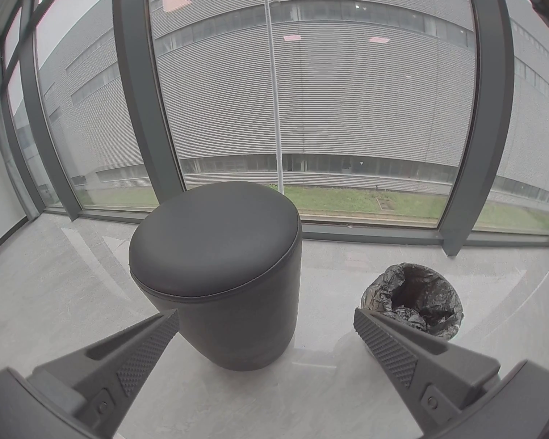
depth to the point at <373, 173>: 76.4 cm.
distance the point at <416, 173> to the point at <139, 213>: 167.0 cm.
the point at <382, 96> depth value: 58.1 cm.
